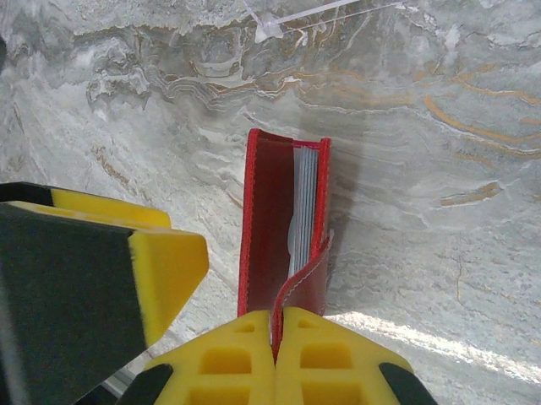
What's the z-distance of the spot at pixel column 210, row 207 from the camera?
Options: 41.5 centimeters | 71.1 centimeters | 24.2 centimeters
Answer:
24.2 centimeters
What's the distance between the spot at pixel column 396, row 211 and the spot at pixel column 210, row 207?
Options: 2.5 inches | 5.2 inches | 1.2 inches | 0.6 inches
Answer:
5.2 inches
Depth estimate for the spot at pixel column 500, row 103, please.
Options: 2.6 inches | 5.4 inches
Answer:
5.4 inches
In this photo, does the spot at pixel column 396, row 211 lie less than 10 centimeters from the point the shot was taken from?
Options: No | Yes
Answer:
No
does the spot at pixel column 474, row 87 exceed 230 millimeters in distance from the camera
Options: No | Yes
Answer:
No
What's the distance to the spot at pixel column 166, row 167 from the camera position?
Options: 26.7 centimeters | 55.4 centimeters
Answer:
26.7 centimeters
